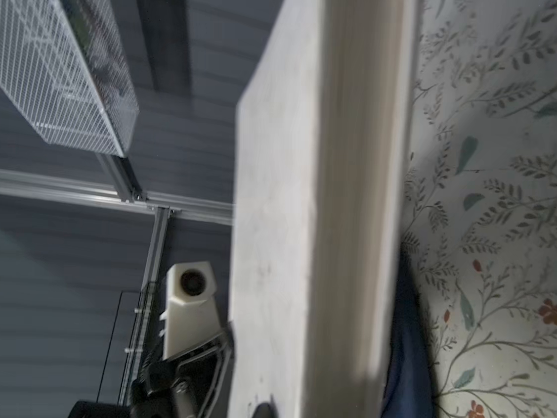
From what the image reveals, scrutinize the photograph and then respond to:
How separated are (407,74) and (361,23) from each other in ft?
0.039

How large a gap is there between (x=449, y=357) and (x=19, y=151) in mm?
954

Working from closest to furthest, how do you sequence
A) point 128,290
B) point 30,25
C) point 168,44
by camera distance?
point 30,25, point 168,44, point 128,290

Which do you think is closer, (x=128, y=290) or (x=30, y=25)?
(x=30, y=25)

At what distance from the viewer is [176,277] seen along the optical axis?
0.280 m

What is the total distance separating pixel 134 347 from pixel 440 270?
2.612 ft

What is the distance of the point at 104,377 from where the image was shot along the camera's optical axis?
32.46 inches

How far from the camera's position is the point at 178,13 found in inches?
19.00

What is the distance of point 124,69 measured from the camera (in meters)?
0.513

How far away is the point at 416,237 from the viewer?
31.5cm

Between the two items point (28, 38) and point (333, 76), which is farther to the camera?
point (28, 38)

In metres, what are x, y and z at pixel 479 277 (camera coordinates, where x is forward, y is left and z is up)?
(0.225, -0.147, -0.047)

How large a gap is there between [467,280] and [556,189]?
0.290 feet

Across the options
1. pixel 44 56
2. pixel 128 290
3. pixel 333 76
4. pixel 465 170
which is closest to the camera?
pixel 333 76

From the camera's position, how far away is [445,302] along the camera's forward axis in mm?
258

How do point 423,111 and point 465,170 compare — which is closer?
point 465,170

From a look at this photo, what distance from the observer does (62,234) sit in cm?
92.1

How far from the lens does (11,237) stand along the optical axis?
900mm

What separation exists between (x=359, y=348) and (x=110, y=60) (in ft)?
1.650

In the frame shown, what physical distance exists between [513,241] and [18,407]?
3.313 feet

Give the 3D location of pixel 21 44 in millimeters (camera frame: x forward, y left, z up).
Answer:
(396, 266, 160)

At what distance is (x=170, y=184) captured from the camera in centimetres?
93.0

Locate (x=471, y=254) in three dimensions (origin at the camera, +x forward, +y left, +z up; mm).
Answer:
(237, -147, -33)
